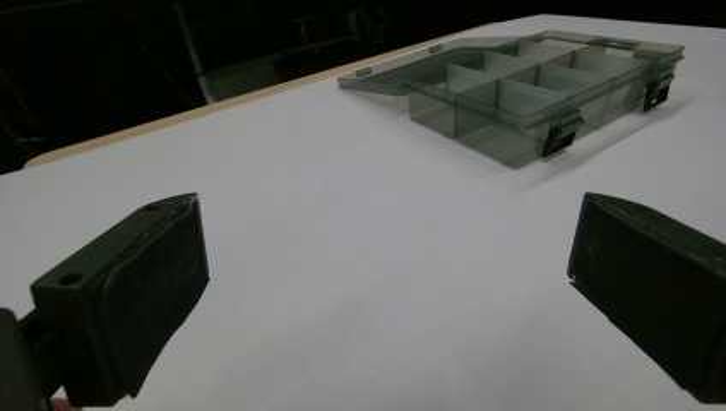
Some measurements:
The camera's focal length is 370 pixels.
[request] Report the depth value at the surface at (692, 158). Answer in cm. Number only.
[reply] 25.2
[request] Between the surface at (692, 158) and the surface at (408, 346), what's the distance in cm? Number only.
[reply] 24.3
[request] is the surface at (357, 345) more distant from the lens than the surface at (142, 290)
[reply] yep
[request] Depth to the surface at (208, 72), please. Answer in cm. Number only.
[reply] 157.2
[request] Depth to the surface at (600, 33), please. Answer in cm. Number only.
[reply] 52.0
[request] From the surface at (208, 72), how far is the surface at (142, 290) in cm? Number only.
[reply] 172.9
